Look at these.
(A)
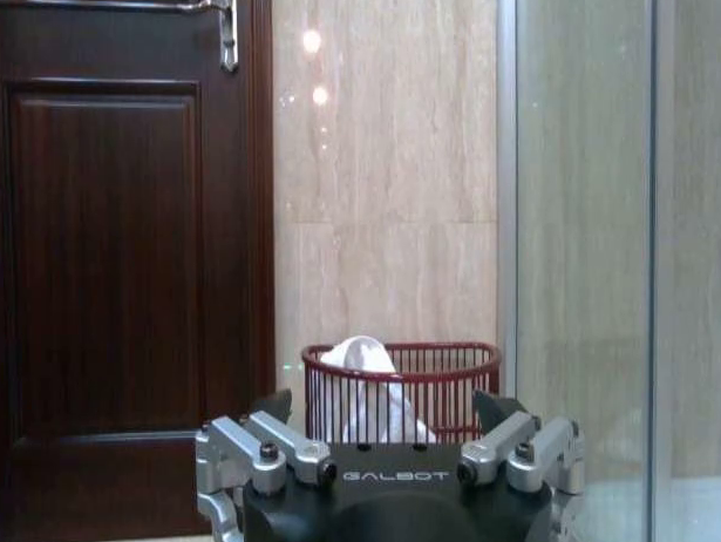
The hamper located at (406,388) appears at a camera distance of 61 cm.
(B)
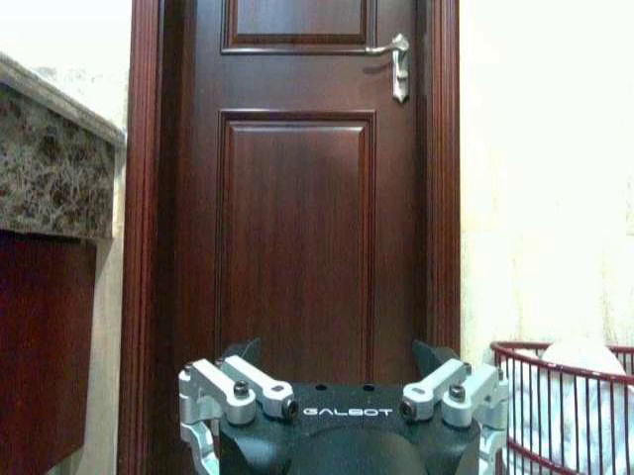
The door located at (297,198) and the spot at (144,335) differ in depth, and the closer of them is the spot at (144,335).
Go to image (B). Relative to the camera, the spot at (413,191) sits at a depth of 89 cm.
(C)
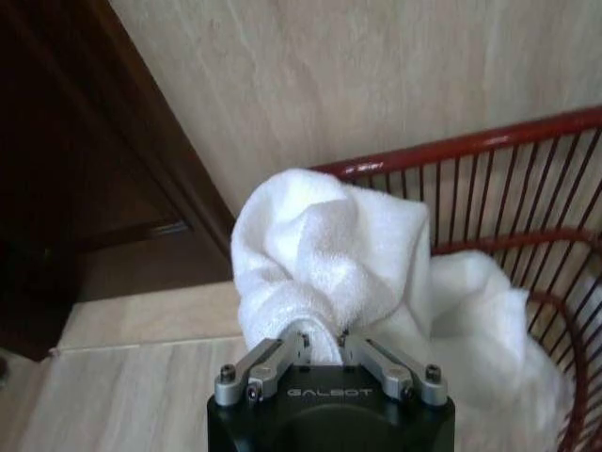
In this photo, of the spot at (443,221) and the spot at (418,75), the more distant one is the spot at (443,221).
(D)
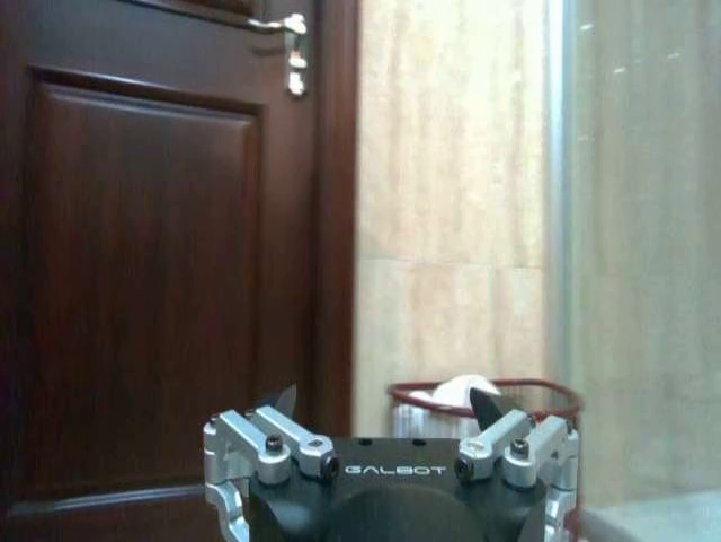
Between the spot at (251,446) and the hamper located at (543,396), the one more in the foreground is the spot at (251,446).
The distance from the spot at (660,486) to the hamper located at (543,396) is 44 cm.
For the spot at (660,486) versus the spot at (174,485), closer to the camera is the spot at (174,485).
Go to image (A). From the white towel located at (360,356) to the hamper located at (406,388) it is 9 cm.
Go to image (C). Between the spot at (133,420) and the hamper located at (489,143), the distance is 86 cm.
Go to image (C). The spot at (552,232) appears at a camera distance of 37 cm.
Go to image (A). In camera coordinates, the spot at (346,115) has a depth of 83 cm.
